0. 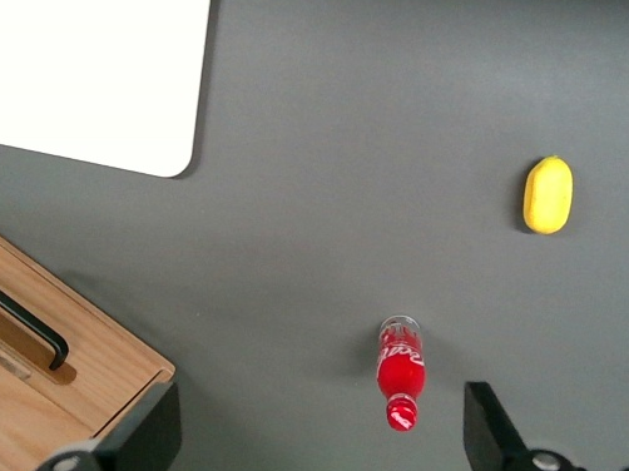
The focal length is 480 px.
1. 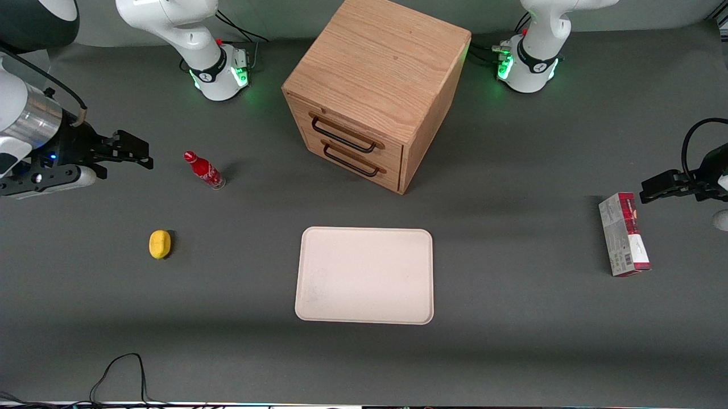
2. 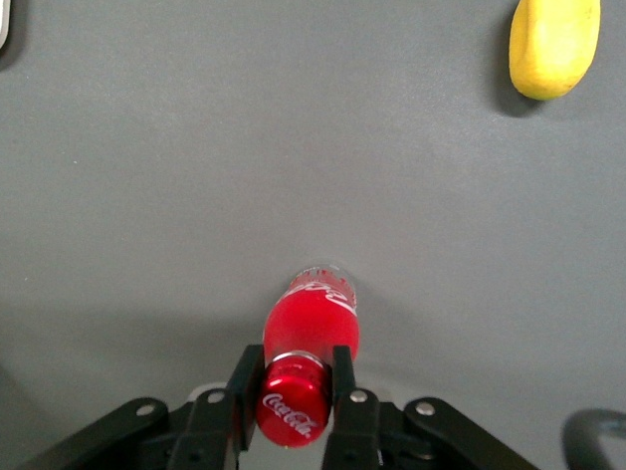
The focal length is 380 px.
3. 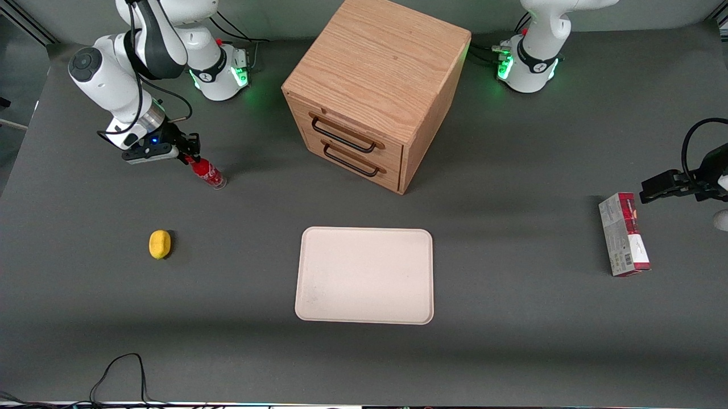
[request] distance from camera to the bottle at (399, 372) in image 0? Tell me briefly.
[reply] 485 millimeters.
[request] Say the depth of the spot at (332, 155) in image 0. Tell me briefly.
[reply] 579 millimeters.
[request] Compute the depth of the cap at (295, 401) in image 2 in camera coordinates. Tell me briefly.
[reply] Somewhere near 127 millimeters.
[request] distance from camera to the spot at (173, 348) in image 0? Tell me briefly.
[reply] About 666 millimeters from the camera.
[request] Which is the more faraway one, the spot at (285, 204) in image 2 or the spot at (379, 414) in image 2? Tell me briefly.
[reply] It would be the spot at (285, 204) in image 2.
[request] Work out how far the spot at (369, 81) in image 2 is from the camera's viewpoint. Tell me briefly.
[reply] 299 millimeters.
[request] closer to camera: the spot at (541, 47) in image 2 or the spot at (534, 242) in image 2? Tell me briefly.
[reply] The spot at (541, 47) in image 2 is closer to the camera.
